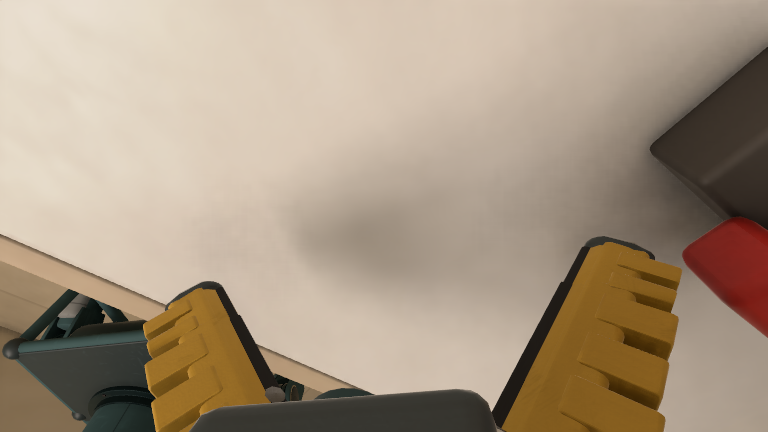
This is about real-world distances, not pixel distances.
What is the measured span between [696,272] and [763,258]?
17mm

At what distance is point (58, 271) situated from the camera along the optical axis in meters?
0.18

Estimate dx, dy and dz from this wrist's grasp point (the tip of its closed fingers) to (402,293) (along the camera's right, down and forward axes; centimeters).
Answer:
(0.4, 1.1, 5.2)

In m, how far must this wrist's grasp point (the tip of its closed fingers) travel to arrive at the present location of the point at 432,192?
0.04

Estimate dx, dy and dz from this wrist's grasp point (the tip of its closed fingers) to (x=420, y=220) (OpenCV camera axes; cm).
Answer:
(1.0, -2.4, 2.9)

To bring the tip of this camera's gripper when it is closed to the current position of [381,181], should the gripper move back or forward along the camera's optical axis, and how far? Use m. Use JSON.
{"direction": "forward", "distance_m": 0.019}

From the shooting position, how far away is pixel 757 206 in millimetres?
115

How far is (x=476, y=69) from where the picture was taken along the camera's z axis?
4.85 inches

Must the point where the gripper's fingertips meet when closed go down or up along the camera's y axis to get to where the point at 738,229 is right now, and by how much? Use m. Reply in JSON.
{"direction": "up", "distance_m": 0.022}

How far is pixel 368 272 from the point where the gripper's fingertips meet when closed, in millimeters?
46

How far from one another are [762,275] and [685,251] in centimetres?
2.2

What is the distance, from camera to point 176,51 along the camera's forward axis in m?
0.12

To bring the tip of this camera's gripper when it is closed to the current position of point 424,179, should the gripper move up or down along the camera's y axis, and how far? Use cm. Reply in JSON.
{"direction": "up", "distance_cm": 4.0}

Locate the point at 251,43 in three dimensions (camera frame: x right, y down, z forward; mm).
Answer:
(-42, -55, 120)

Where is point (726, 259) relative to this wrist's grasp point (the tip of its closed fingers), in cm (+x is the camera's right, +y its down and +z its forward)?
(9.6, -1.3, -1.6)

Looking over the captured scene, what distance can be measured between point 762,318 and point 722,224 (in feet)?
0.09

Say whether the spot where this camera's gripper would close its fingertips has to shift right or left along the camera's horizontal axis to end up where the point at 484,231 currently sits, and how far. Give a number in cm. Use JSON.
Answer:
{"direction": "right", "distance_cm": 3.7}

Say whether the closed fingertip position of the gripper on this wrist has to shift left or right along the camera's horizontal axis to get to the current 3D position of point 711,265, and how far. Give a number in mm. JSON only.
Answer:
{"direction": "right", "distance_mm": 94}

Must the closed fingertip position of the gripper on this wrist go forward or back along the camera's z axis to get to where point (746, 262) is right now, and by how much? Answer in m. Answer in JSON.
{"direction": "back", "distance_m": 0.021}

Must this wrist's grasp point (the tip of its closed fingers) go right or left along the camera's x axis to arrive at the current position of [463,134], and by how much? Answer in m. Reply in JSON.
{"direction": "right", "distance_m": 0.023}
